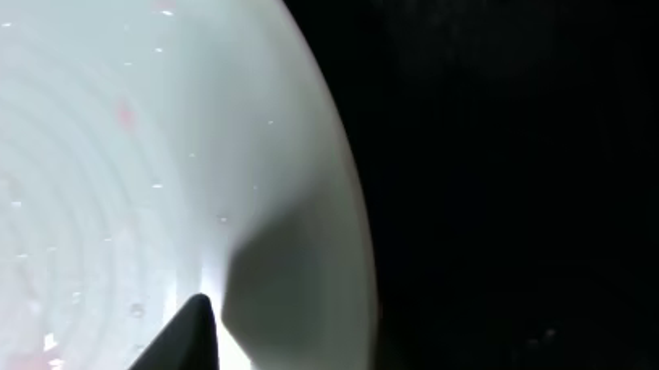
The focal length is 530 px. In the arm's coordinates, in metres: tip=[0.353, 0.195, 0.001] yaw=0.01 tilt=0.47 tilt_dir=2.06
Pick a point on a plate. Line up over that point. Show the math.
Plate: pixel (58, 157)
Spot straight below the gripper: (281, 321)
Offset right in the picture ≈ -0.048 m
Offset up in the picture ≈ 0.031 m
Picture right, in the arm's axes = (cos(yaw), sin(yaw)) = (cos(0.01), sin(0.01)) = (1.000, 0.010)
Picture up, in the arm's axes = (-sin(yaw), cos(yaw)) = (-0.010, 1.000)
Move = offset right × picture right + offset up × picture up = -0.048 × (1.000, 0.010) + 0.031 × (-0.010, 1.000) = (-0.048, 0.031) m
New position = tip + move = (0.353, 0.195) + (-0.048, 0.031) = (0.305, 0.226) m
Distance to move = √((-0.048)² + 0.031²) = 0.057 m
Lined up before moving (within 0.02 m)? 0.057 ≥ 0.02, so no
